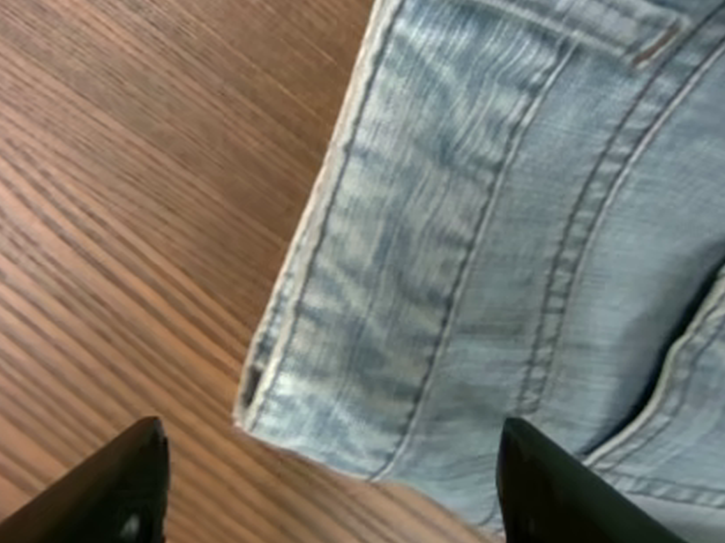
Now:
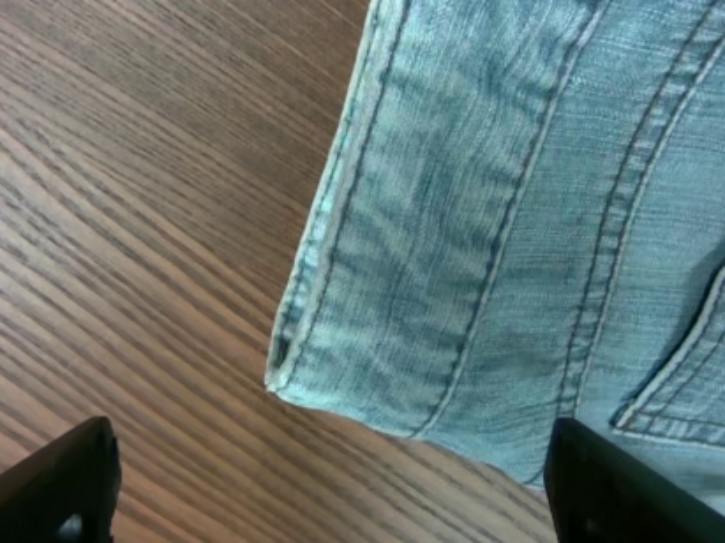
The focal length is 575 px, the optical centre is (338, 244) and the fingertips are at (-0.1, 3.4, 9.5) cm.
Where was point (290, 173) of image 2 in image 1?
[273, 208]
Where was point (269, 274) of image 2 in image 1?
[246, 303]
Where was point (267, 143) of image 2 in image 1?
[252, 177]
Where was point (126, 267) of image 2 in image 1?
[105, 289]
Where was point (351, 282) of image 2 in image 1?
[315, 334]
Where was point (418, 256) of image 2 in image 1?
[378, 311]
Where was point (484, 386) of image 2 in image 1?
[438, 436]
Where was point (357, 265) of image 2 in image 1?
[321, 317]
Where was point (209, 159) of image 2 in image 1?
[194, 189]
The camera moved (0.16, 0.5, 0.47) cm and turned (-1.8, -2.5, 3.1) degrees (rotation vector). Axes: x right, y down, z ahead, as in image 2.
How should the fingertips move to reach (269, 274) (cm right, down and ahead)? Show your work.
Match in image 1: (246, 303)
Lens distortion: small
With the camera's turn undone = (246, 303) rotated by (1.8, 2.5, -3.1) degrees = (275, 289)
Shift in y = 289 - 274 = 15 px
Pixels from centre = 289 - 244 = 45 px
Depth = (focal length * move down - pixels from centre * move ahead) / shift = (575 * 0.5 - 45 * 0.47) / 15 = (287.5 - 21.15) / 15 = 266.35 / 15 = 17.8 cm
Right of the camera = (x - centre x) * depth / focal length = (269 - 338) * 17.8 / 575 = -2.1 cm
Down from the camera = (y - centre y) * depth / focal length = (274 - 244) * 17.8 / 575 = 0.9 cm
From the fingertips = (right, down, depth) - fingertips = (-2.1, 0.9, 17.8) - (-0.1, 3.4, 9.5) = (-2.0, -2.5, 8.3) cm
Is that point where the fingertips would close? no
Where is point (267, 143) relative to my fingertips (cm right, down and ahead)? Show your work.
Match in image 1: (252, 177)
Lens distortion: small
With the camera's turn undone = (252, 177) rotated by (1.8, 2.5, -3.1) degrees = (273, 163)
Shift in y = 163 - 143 = 20 px
Pixels from centre = 163 - 244 = -81 px
Depth = (focal length * move down - pixels from centre * move ahead) / shift = (575 * 0.5 - (-81) * 0.47) / 20 = (287.5 - (-38.07)) / 20 = 325.57 / 20 = 16.3 cm
Right of the camera = (x - centre x) * depth / focal length = (267 - 338) * 16.3 / 575 = -2.0 cm
Down from the camera = (y - centre y) * depth / focal length = (143 - 244) * 16.3 / 575 = -2.9 cm
From the fingertips = (right, down, depth) - fingertips = (-2.0, -2.9, 16.3) - (-0.1, 3.4, 9.5) = (-1.9, -6.3, 6.8) cm
Is that point where the fingertips would close? no
